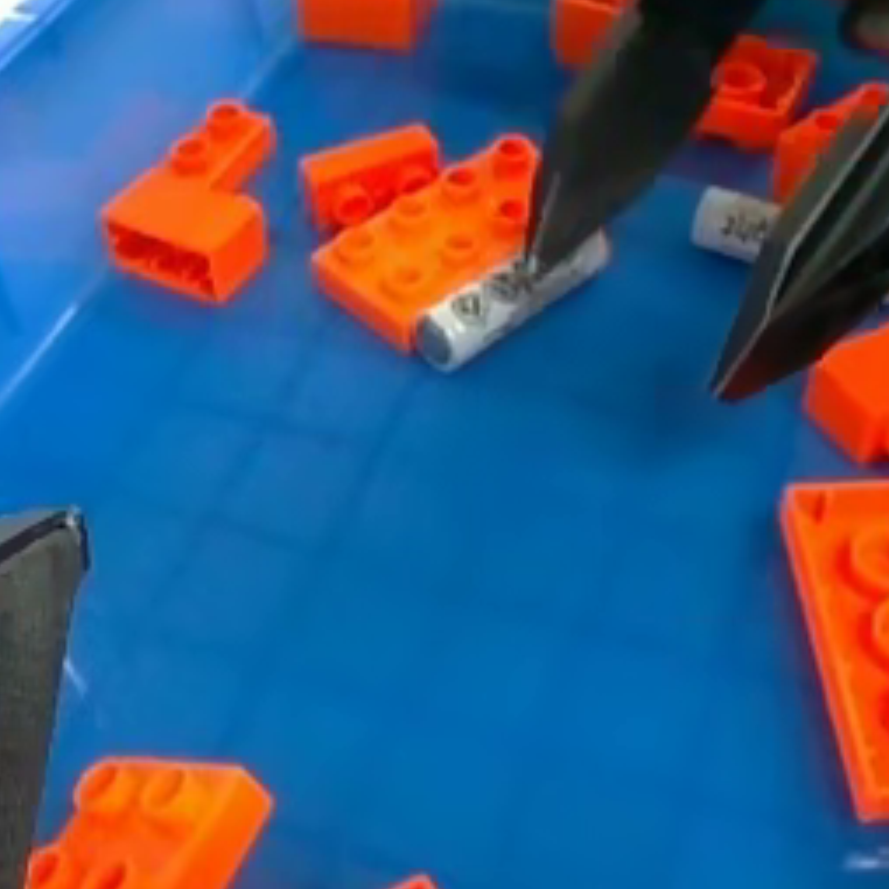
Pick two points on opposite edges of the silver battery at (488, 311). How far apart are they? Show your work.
Real span ~ 4.7 cm
Edges: (419, 353), (608, 239)
Apparent span = sqrt((608 - 419)**2 + (353 - 239)**2) = 221 px
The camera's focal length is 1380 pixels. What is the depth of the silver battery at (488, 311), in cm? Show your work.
Distance = focal length * real span / apparent span = 1380 * 4.7 / 221 = 29.3 cm
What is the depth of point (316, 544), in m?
0.250
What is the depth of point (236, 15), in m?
0.332
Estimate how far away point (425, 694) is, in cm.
22.9
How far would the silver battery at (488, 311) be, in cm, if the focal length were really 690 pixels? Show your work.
Distance = focal length * real span / apparent span = 690 * 4.7 / 221 = 14.7 cm
